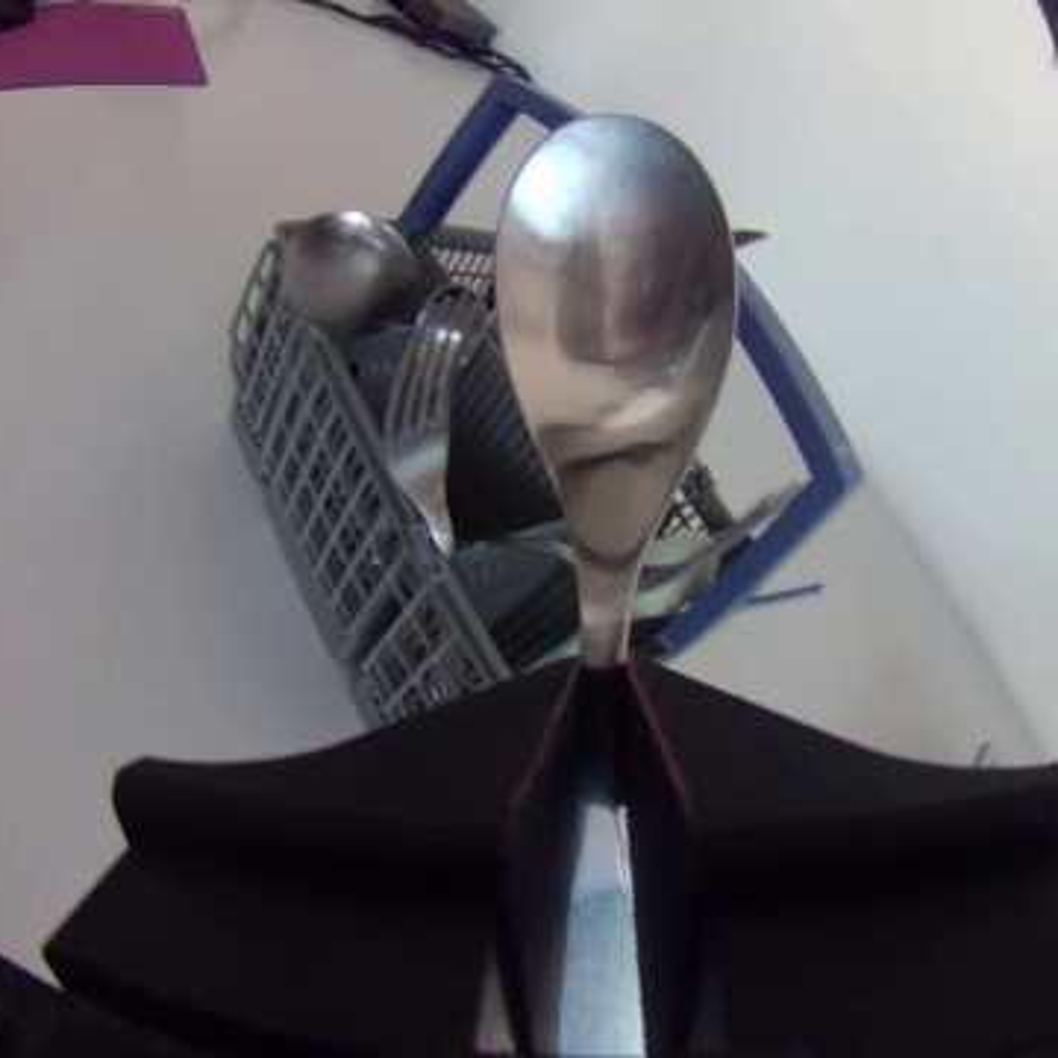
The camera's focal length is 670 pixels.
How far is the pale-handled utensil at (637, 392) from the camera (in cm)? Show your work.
Actual size: about 3.0 cm
Endpoints: (515, 392), (718, 392)
Apparent size = 718 - 515 = 203 px
Depth = focal length * actual size / apparent size = 670 * 3.0 / 203 = 9.9 cm
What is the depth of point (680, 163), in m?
0.09
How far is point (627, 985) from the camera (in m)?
0.25
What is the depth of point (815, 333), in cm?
75.3
